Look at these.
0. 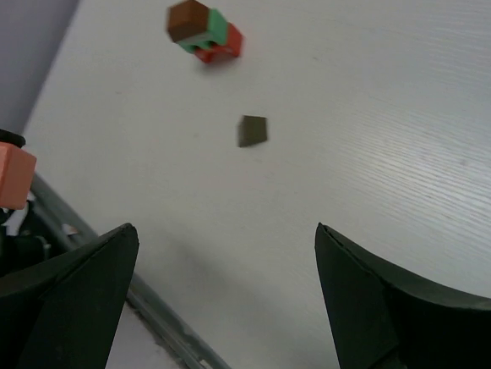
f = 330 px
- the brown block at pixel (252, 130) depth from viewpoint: 15 inches
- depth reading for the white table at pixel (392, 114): 12 inches
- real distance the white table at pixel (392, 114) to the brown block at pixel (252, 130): 6 inches
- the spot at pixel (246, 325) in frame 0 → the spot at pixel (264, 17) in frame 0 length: 14 inches
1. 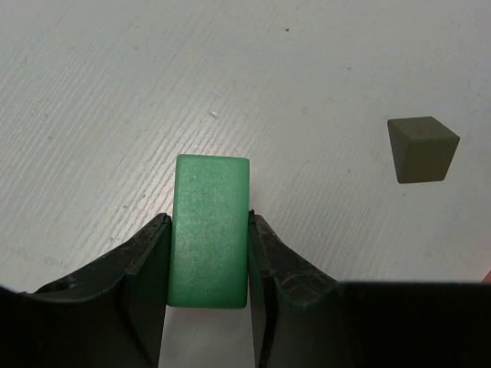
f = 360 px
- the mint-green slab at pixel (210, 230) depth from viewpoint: 5 inches
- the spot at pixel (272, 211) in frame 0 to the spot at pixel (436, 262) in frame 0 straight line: 6 inches
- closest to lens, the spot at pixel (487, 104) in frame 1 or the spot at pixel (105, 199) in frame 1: The spot at pixel (105, 199) in frame 1
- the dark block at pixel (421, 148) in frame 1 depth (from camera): 8 inches
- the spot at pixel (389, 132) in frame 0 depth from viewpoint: 12 inches
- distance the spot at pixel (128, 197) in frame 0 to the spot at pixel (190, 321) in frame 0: 8 inches
